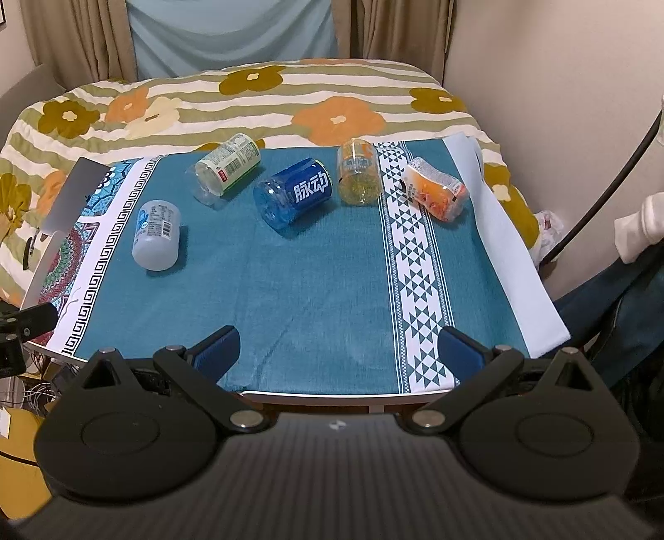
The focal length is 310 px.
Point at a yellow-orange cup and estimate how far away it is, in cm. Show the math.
Location: (359, 173)
Endpoints: (338, 172), (379, 172)
Span in pixels = 379 - 338 = 41 px
Real span ≈ 5.3 cm
Depth = focal length * real span / span in pixels = 310 * 5.3 / 41 = 40.1 cm
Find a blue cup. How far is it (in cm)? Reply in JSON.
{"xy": [294, 192], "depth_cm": 36.0}
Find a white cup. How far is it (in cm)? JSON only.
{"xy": [157, 235], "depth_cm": 32.1}
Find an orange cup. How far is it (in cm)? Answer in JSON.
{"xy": [436, 193], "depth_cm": 37.6}
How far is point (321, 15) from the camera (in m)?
1.235
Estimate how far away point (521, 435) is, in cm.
4.4
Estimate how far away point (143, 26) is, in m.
1.060
